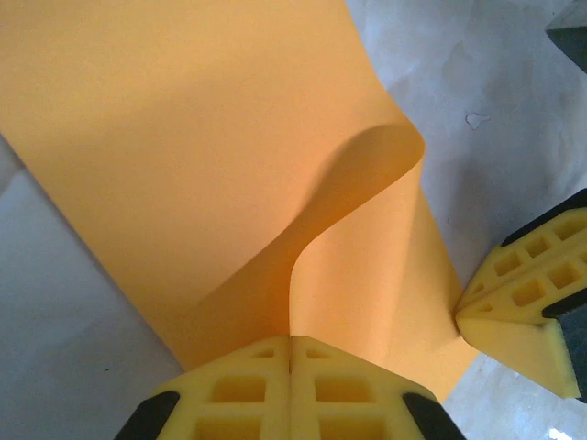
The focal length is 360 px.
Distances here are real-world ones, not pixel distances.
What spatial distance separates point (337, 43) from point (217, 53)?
4.0 centimetres

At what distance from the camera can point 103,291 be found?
78 millimetres

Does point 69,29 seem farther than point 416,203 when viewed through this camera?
No

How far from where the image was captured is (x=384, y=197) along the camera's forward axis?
0.118 meters

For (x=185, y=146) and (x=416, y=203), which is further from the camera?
(x=416, y=203)

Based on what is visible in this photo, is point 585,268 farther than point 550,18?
No

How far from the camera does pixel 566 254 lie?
4.58 inches

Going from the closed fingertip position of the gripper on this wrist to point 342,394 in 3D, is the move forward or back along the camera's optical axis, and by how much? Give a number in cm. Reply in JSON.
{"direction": "back", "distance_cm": 2.0}

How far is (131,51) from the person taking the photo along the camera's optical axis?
0.080 metres

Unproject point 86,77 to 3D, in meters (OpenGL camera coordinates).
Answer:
(-0.043, 0.031, -0.076)

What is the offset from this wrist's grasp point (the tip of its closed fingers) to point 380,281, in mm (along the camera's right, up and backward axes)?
(29, 15, -24)

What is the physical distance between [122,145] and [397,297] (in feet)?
0.319

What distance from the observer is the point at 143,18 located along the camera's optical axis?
0.266 ft

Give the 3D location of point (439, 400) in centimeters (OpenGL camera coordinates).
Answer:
(5.9, -6.9, -14.0)

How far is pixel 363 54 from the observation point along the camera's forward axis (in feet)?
0.377

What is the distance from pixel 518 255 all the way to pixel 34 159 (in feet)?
0.505

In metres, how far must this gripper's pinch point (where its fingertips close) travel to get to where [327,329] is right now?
0.018

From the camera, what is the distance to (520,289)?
123 mm

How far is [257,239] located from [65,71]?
0.187 ft

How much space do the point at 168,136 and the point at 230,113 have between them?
0.017 meters

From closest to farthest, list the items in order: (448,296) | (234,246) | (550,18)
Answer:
(234,246)
(448,296)
(550,18)

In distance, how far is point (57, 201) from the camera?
0.074 metres

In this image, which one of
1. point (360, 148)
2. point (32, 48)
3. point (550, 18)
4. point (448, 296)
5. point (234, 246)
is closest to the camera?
point (32, 48)

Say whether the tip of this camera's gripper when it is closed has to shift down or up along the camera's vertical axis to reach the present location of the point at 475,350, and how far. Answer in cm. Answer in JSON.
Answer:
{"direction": "down", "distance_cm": 2.0}

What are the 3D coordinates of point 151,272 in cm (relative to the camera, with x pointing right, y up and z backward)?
(-3.1, -1.2, -8.4)

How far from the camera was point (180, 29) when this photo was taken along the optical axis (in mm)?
85
